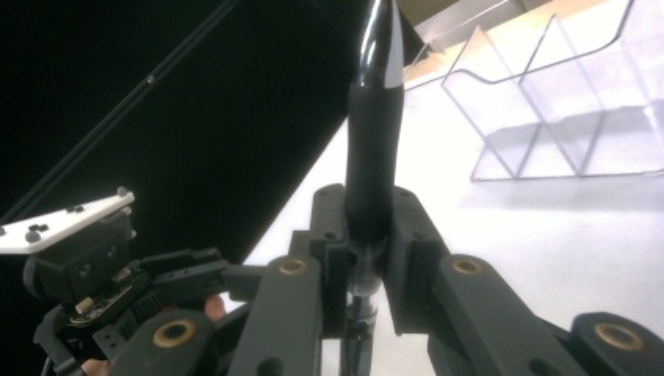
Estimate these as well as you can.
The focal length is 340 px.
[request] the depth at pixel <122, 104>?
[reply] 110.6 centimeters.
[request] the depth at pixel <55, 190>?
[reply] 101.5 centimeters.
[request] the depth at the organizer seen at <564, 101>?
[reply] 17.4 centimeters.
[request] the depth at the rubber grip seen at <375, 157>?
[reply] 8.0 centimeters.
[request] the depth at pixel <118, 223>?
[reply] 21.6 centimeters.
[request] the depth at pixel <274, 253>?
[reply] 46.8 centimeters.
